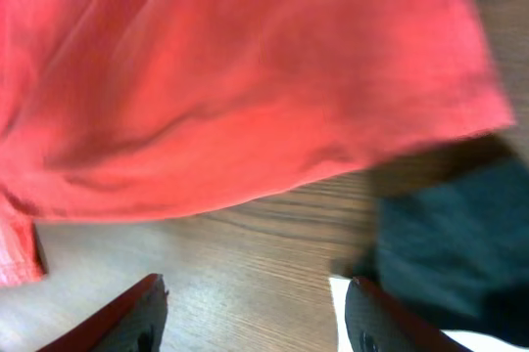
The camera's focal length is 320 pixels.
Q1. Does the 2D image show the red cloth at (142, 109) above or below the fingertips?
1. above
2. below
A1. 1

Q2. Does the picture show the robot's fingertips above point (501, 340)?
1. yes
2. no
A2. 1

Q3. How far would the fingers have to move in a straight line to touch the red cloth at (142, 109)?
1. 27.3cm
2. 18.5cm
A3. 2

